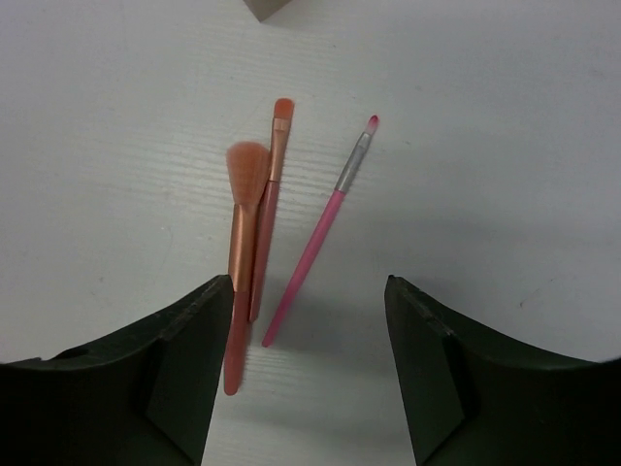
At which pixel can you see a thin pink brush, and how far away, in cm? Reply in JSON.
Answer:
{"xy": [324, 227], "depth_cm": 17.7}

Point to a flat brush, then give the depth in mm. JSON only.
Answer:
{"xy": [273, 184], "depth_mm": 176}

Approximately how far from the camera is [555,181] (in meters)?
0.172

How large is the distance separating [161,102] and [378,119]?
10.3 cm

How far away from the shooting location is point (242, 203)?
0.559ft

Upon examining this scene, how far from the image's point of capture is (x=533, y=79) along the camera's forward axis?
0.561 feet

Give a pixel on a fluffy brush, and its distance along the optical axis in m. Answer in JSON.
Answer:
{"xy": [239, 233], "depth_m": 0.173}

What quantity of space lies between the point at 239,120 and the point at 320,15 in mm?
62

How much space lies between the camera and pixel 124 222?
18.4cm

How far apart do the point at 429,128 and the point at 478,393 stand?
0.135 meters

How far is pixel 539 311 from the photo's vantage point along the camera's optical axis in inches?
6.82

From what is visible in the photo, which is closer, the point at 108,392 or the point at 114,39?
the point at 108,392

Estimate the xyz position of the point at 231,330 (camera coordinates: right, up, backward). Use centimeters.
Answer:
(-3.5, -4.6, -17.8)

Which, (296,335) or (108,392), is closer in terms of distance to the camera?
(108,392)

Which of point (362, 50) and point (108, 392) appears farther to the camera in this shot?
point (362, 50)

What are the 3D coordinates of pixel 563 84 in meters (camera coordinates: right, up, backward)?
(0.116, 0.066, -0.170)

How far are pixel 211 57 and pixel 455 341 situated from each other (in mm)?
164

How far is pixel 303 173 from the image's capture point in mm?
178

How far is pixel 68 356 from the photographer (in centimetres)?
7.3

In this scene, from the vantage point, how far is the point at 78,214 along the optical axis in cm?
18.6
